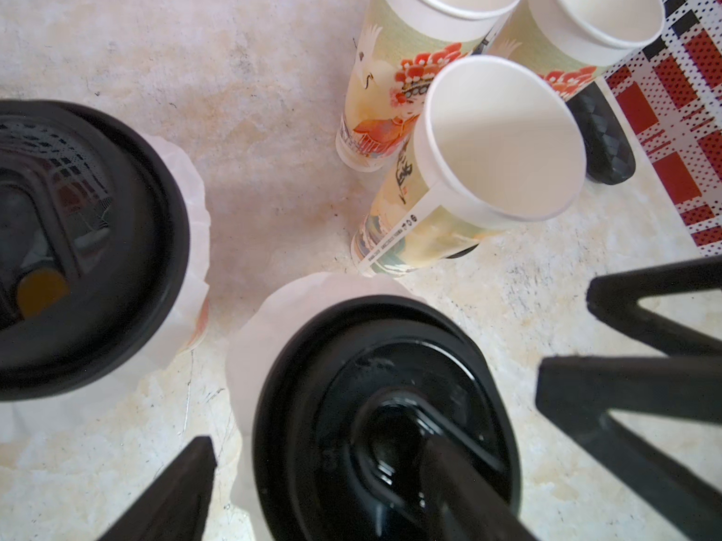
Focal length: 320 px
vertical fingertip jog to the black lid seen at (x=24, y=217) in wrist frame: 6.1cm up
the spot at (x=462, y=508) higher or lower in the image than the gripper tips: Lower
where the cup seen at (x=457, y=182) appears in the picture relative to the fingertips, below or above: Above
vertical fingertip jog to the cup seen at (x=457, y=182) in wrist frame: 5.8cm up
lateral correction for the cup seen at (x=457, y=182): Right
